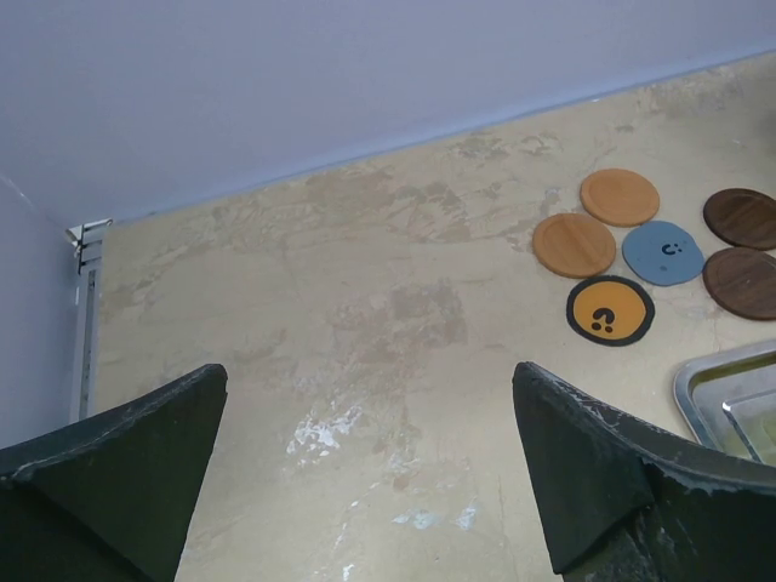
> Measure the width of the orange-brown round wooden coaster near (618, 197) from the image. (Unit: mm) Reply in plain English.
About 91mm.
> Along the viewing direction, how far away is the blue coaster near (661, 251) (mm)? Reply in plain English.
I'd say 520mm.
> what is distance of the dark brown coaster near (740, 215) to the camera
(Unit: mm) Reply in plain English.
Roughly 534mm.
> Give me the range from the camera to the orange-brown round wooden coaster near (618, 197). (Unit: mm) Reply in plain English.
Estimated at 563mm.
